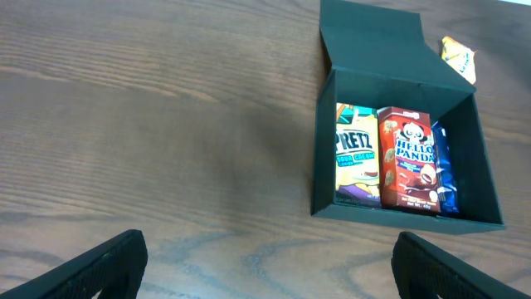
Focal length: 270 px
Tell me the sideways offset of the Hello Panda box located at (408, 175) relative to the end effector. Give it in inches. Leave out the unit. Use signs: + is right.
6.9
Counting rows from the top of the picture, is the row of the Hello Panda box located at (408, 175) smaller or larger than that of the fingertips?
smaller
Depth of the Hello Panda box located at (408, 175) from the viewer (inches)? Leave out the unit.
13.2
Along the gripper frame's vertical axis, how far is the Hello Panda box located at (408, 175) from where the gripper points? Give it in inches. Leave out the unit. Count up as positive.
-4.1
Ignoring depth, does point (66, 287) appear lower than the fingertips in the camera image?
yes
